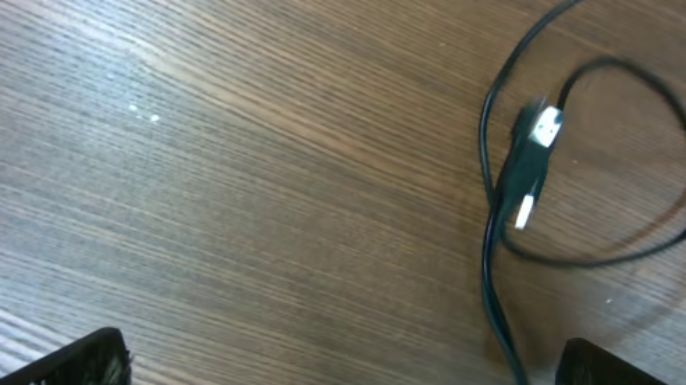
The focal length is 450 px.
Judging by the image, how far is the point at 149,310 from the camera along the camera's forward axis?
0.207 meters

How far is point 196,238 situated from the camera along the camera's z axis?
0.208m

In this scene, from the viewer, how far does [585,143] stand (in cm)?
22.3

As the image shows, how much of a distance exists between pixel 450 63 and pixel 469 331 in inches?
5.18

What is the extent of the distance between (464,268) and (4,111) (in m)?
0.221

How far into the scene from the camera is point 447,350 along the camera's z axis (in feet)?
0.728

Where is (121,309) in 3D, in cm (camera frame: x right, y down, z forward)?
(-10.1, 5.4, 20.6)

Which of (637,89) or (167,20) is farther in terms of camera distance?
(637,89)

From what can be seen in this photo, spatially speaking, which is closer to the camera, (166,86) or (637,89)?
(166,86)

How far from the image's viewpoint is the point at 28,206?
0.657 feet

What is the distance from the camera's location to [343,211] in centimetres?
21.3

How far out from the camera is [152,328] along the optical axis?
0.208 m

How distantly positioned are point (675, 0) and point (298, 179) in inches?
8.23

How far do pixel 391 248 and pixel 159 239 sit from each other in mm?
108

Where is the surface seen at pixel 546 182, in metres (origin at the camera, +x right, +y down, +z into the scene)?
(0.101, -0.005, 0.222)

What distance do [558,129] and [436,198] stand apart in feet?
0.231

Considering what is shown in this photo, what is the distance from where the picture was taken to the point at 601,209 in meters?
0.226

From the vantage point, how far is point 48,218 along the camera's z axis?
20.1cm

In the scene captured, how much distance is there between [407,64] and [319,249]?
0.316 feet

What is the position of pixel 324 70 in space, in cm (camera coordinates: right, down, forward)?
(-0.8, -5.6, 20.9)

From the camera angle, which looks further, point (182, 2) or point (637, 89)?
point (637, 89)
